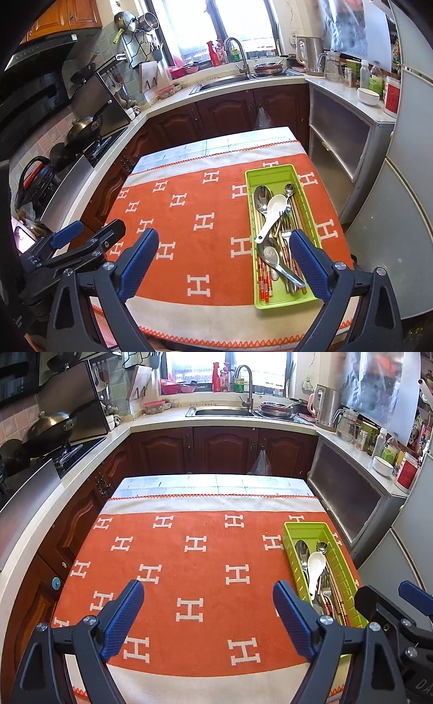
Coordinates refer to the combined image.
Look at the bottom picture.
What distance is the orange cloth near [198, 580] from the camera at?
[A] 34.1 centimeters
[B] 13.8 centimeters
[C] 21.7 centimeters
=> A
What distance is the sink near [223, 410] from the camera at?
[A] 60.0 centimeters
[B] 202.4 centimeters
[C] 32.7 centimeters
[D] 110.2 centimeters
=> D
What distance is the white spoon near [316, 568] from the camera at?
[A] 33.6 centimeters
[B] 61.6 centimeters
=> A
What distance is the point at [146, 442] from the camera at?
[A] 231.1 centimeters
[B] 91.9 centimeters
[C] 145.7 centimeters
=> B
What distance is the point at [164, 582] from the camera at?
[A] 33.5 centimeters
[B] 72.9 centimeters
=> A
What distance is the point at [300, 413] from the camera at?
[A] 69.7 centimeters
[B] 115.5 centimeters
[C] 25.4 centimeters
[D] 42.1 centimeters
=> B
